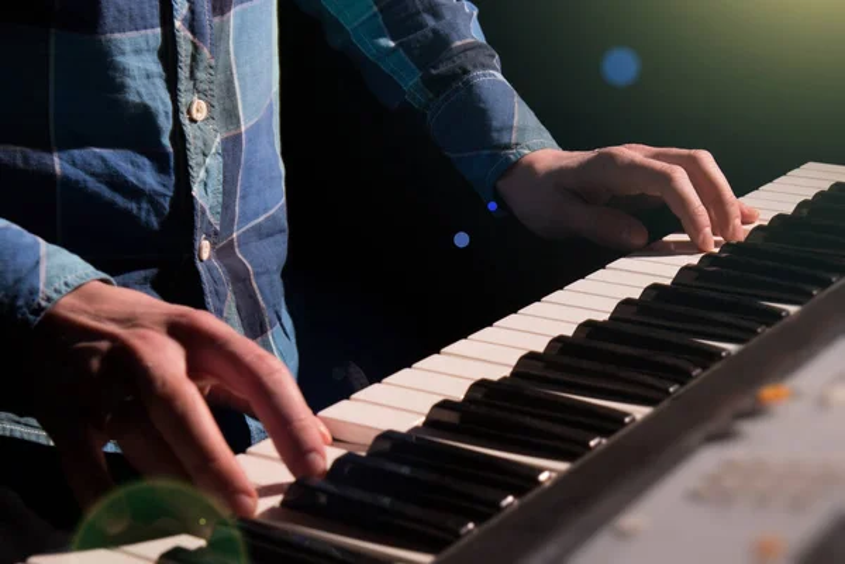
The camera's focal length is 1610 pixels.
Q: Actual length of the black key at (376, 513), please. (Unit: millimetres) Leave out the unit.
A: 83
Q: What is the true 3D distance from the white key at (385, 423) to the black key at (376, 513) in millimetres? Leave out the unit.
A: 88
